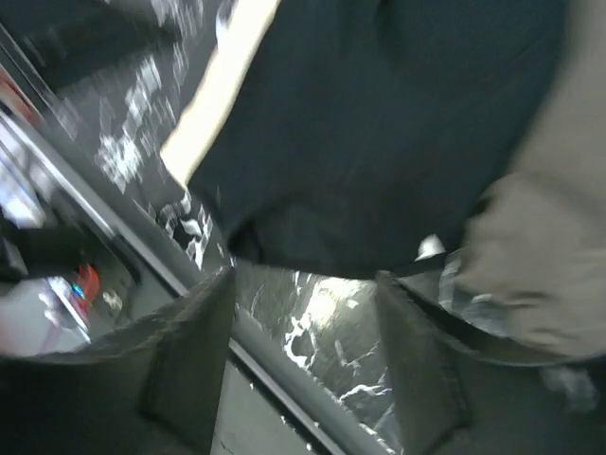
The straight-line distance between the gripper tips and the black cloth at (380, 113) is 13.5 cm.
